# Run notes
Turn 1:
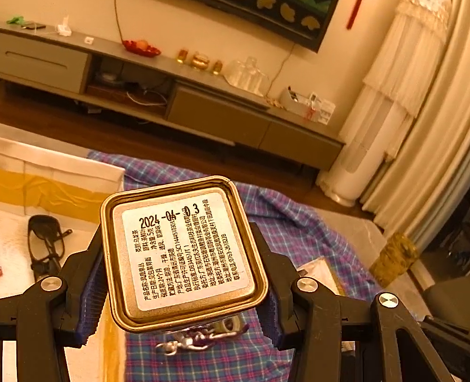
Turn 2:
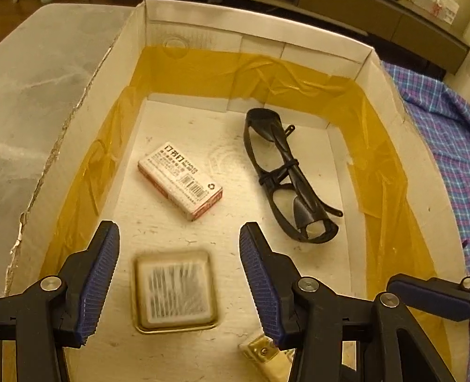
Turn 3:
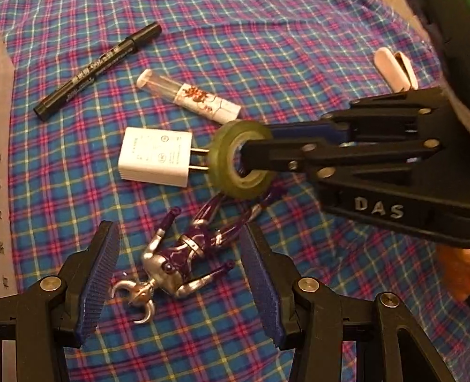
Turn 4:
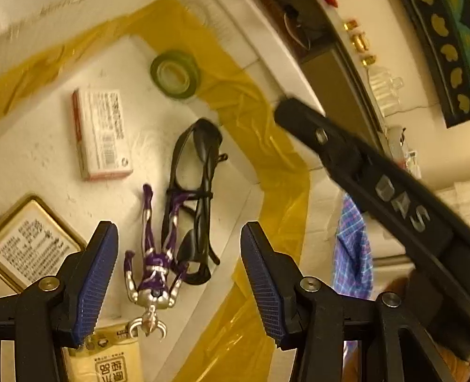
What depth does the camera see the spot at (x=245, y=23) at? roughly 0.6 feet
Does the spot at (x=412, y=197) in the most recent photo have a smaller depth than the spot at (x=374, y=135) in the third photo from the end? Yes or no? yes
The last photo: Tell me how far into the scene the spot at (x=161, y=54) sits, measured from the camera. roughly 0.8 feet
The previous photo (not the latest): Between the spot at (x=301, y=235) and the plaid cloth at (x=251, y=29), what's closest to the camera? the spot at (x=301, y=235)
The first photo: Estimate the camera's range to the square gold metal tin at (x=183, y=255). roughly 0.3 feet
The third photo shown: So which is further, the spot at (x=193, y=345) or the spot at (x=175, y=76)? the spot at (x=175, y=76)
